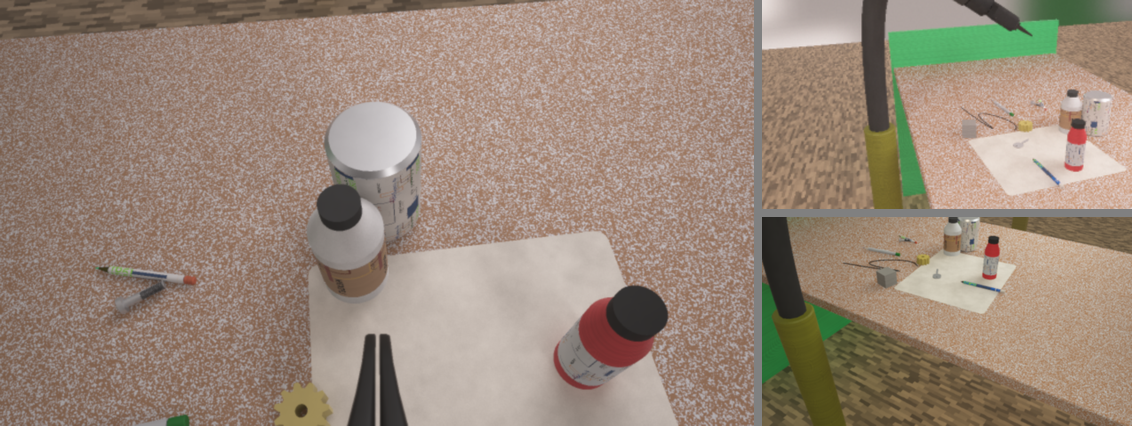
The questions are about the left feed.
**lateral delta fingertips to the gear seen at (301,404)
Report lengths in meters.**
Left 0.056 meters

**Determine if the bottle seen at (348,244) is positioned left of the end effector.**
Yes

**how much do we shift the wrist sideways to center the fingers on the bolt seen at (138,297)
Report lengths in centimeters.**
Left 20.5 centimeters

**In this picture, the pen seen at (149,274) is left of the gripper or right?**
Left

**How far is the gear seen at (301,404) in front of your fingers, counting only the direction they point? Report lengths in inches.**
7.0 inches

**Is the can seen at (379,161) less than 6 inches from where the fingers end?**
No

